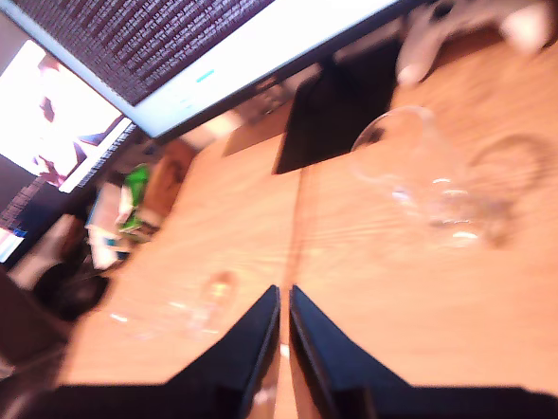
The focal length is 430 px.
| sensor-to-point 194,2 distance (centimeters) | 44.8 |
| sensor-to-point 82,131 distance (centimeters) | 77.0 |
| sensor-to-point 423,197 distance (centimeters) | 40.5 |
